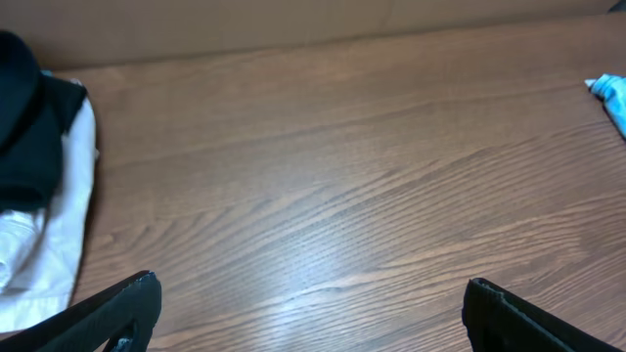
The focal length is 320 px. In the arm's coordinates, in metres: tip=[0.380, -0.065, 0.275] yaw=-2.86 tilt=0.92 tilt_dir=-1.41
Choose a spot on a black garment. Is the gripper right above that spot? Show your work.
Black garment: at (40, 98)
Going straight down, the gripper lands at: (271, 319)
Gap right in the picture ~ -0.241 m
Gap up in the picture ~ 0.189 m
Picture right, in the arm's axes = (cos(yaw), sin(yaw)) = (cos(-2.86), sin(-2.86)) = (-0.961, -0.278)
Picture up, in the arm's axes = (-sin(yaw), cos(yaw)) = (0.278, -0.961)
Move = gap right * picture right + gap up * picture up = -0.241 * (-0.961, -0.278) + 0.189 * (0.278, -0.961) = (0.284, -0.115) m
Goal = tip + move = (0.380, -0.065) + (0.284, -0.115) = (0.664, -0.180) m
Distance to move = sqrt(0.284**2 + (-0.115)**2) = 0.306 m
Lined up (within 0.02 m)? 0.306 >= 0.02, so no
